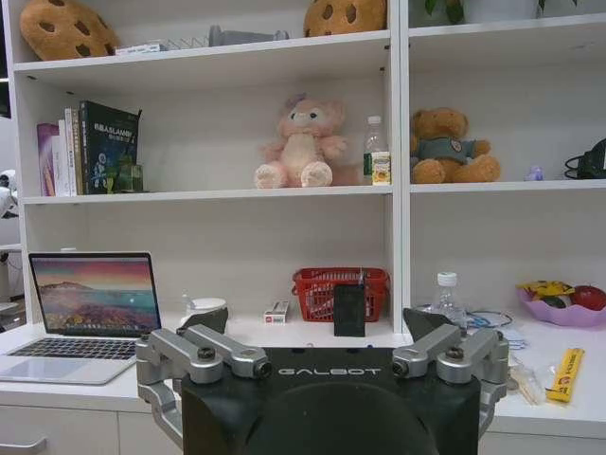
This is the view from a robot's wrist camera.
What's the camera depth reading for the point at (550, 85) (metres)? 0.848 m
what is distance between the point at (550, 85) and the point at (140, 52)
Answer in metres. 1.062 m
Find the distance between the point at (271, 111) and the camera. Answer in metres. 0.945 m
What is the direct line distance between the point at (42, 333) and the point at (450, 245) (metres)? 1.059 m
